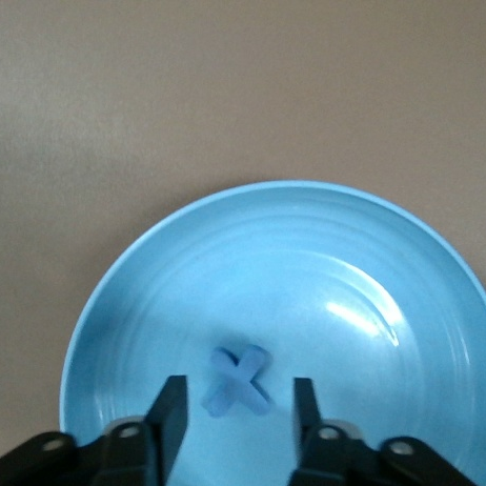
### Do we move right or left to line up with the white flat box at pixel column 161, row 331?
White flat box not visible

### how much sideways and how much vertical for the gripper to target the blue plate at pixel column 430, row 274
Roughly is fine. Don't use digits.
Nine centimetres right, then five centimetres up

